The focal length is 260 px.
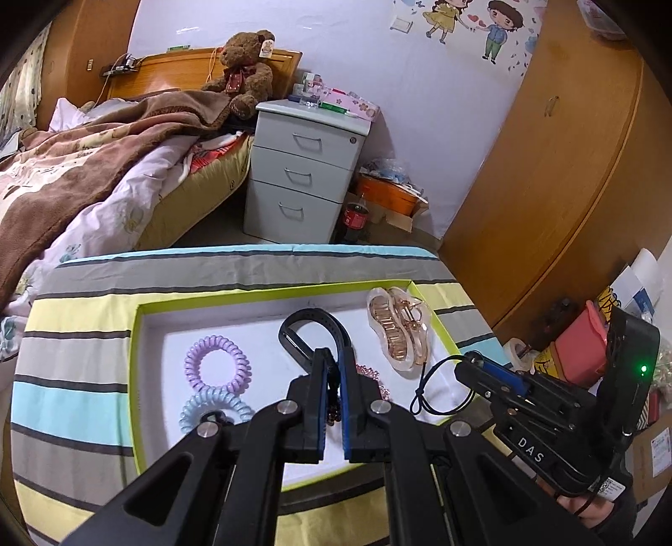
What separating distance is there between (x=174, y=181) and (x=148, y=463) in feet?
2.26

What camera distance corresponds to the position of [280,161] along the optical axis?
84.4cm

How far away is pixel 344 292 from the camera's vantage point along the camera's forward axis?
10.03 inches

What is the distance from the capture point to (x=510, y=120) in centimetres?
80.2

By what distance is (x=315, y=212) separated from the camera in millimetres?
977

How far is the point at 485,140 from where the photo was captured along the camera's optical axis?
997mm

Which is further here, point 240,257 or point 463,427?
point 240,257

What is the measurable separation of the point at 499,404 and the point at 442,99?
1.34 m

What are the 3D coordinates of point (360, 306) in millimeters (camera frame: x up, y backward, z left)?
(-19, -273, -29)

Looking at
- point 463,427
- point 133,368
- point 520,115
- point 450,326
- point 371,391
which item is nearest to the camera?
point 463,427

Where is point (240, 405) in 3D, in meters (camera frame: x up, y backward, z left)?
(-0.081, -0.159, 0.064)

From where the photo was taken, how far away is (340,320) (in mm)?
256

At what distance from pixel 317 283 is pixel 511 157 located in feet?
3.51

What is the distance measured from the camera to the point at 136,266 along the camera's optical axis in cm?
22.3

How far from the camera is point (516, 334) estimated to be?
0.72m

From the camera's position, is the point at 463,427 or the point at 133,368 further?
the point at 133,368

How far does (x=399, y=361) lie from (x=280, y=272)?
0.16 meters

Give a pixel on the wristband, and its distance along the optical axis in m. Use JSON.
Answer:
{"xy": [311, 332], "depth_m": 0.236}
